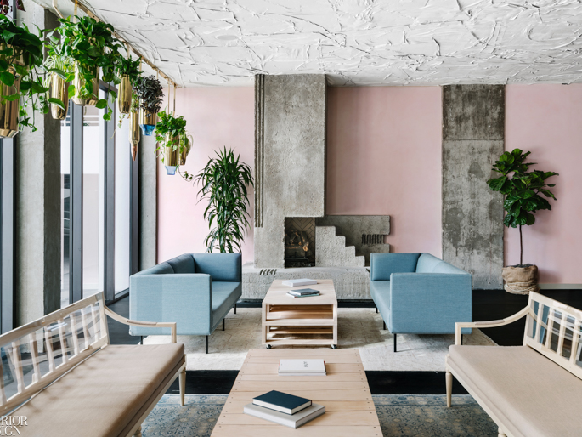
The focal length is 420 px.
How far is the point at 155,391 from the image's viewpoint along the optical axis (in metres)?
2.10

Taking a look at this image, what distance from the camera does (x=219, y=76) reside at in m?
5.78

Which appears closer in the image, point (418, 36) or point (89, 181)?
point (418, 36)

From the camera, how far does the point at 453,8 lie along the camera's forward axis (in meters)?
3.76

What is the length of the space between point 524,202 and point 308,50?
3.61 m

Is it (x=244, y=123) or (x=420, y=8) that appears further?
(x=244, y=123)

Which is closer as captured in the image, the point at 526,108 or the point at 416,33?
the point at 416,33

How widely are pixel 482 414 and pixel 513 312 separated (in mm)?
2770

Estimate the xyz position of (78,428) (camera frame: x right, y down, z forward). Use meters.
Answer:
(-0.80, 0.79, 1.60)

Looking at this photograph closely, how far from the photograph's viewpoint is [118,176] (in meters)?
5.92

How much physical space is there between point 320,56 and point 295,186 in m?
1.72

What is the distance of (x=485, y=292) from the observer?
5.96 meters

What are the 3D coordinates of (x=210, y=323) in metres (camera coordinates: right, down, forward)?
(-0.66, 0.86, 3.46)

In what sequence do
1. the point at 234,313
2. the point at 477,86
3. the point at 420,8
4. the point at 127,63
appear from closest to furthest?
the point at 127,63, the point at 420,8, the point at 234,313, the point at 477,86

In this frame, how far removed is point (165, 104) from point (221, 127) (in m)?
0.92

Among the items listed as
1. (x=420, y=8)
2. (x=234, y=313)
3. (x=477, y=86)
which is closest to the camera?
(x=420, y=8)

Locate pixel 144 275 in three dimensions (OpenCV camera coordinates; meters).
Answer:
(-1.23, 0.47, 3.53)

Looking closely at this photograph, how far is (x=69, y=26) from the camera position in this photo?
188cm

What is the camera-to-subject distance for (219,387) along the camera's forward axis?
297cm

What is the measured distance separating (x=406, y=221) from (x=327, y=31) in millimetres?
3145

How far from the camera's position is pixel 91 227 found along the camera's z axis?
5.37 m

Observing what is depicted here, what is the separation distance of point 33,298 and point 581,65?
654cm

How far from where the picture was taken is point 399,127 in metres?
6.30
